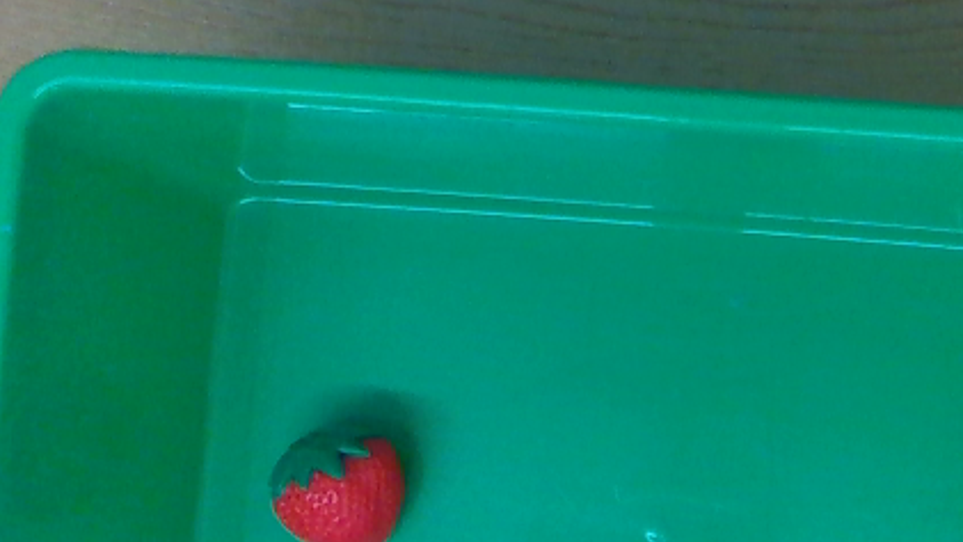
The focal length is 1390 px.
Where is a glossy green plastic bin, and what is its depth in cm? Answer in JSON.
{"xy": [831, 433], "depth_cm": 52.0}
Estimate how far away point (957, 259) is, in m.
0.52
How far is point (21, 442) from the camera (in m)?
0.42
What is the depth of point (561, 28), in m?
0.53
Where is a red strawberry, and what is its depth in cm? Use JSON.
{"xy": [339, 481], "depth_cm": 48.5}
